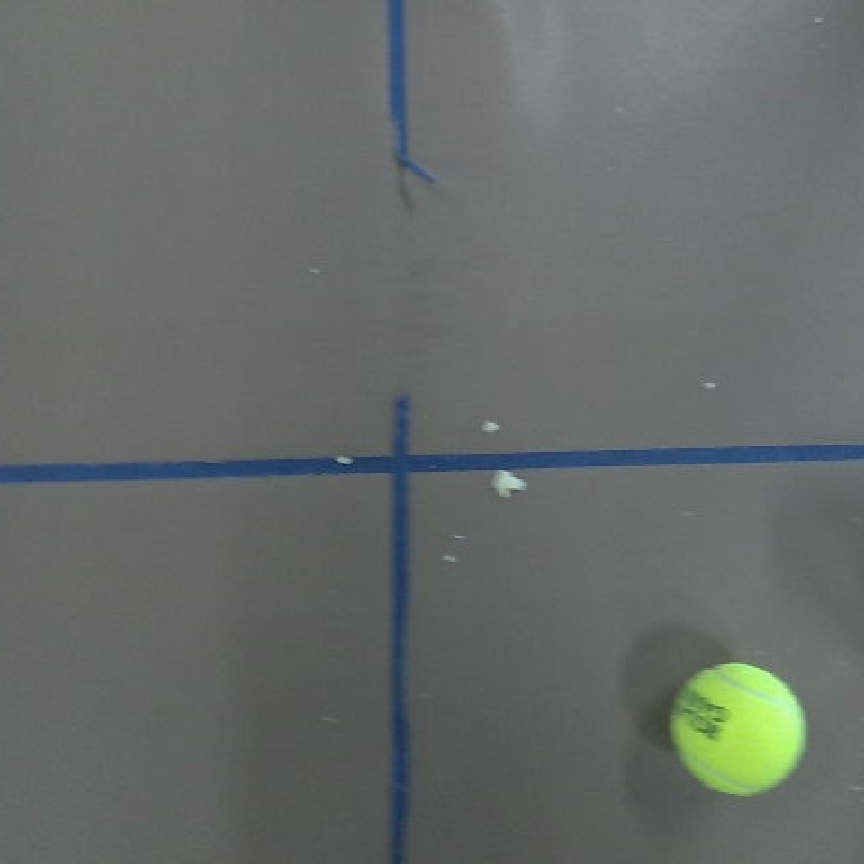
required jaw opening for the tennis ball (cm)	6.8
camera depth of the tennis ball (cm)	43.2
